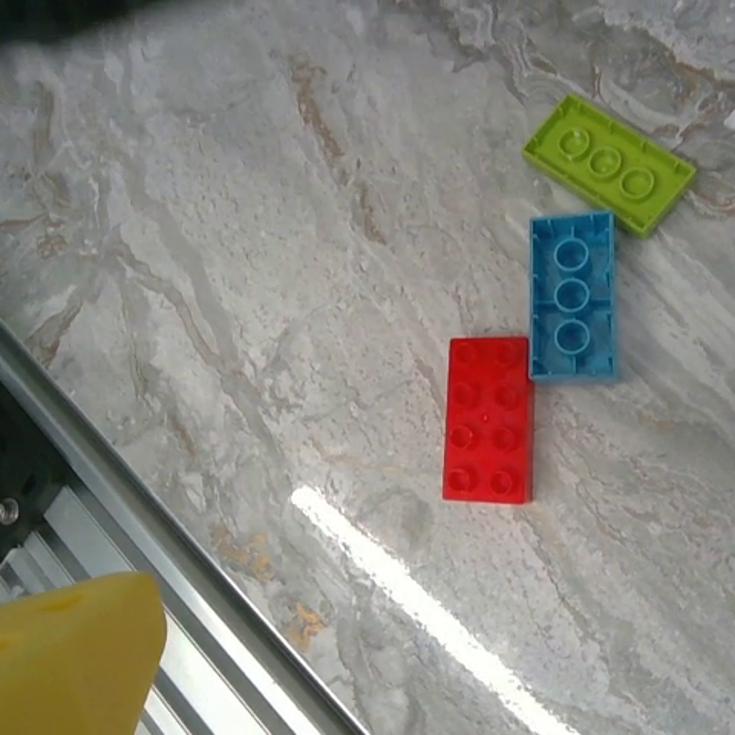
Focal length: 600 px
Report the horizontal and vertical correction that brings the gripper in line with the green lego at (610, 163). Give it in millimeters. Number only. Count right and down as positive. 68, -44
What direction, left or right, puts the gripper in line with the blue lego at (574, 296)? right
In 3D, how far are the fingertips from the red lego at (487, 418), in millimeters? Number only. 137
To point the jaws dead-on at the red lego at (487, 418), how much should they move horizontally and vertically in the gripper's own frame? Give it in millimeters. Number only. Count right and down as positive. 16, 43
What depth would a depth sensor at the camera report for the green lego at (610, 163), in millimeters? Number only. 243
